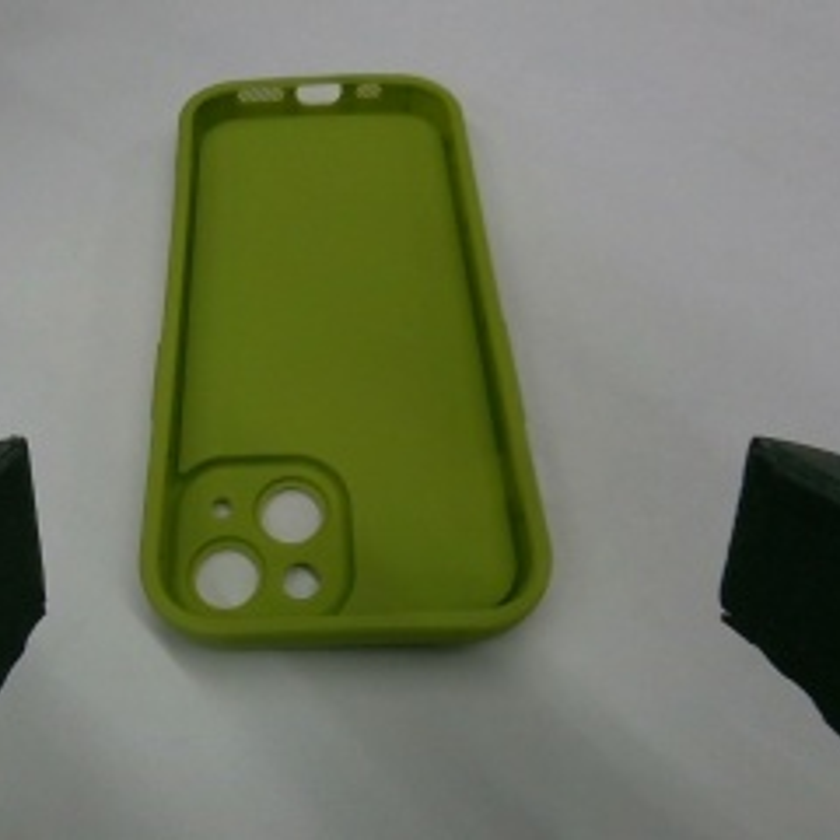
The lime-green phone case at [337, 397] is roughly 7.8 centimeters across.
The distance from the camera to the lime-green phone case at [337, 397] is 17.3 centimeters.
